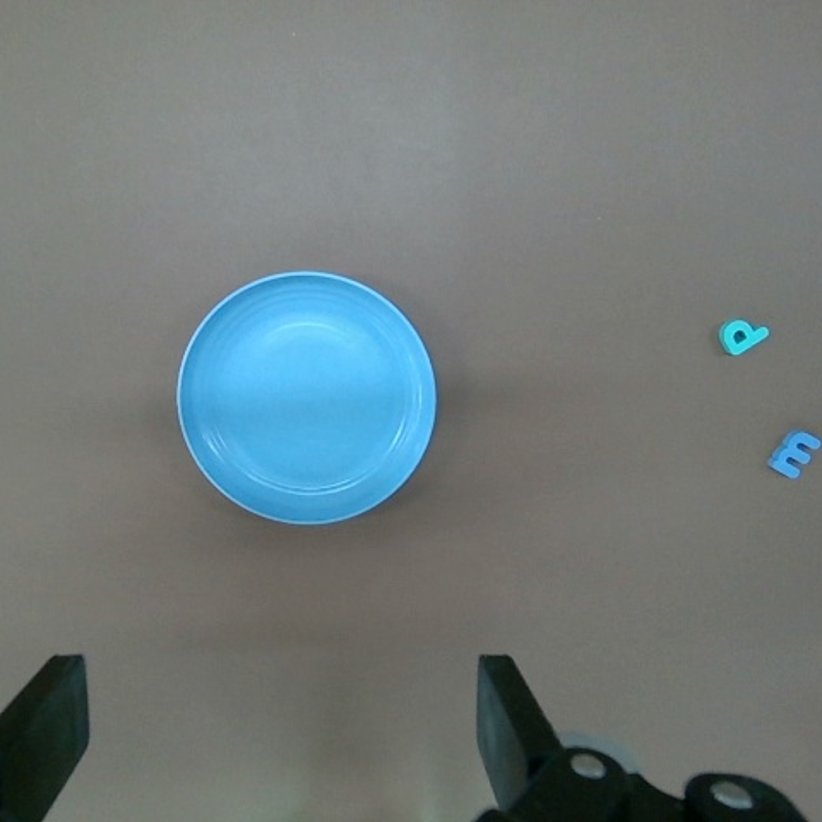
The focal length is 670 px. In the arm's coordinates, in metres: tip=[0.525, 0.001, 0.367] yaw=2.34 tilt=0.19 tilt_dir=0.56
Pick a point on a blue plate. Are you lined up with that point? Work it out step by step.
Blue plate: at (307, 377)
Where the gripper would land: (329, 373)
Offset right in the image ≈ -0.018 m
Offset up in the image ≈ -0.002 m
Image right, in the arm's axes = (cos(yaw), sin(yaw)) = (cos(2.34), sin(2.34)) = (-0.696, 0.718)
Image up, in the arm's axes = (-sin(yaw), cos(yaw)) = (-0.718, -0.696)
Move = offset right * image right + offset up * image up = -0.018 * (-0.696, 0.718) + (-0.002) * (-0.718, -0.696) = (0.014, -0.012) m
Target = tip + move = (0.525, 0.001) + (0.014, -0.012) = (0.539, -0.011) m
Length of the move = sqrt(0.014^2 + (-0.012)^2) = 0.018 m
Lined up (within 0.02 m)? 0.018 < 0.02, so yes
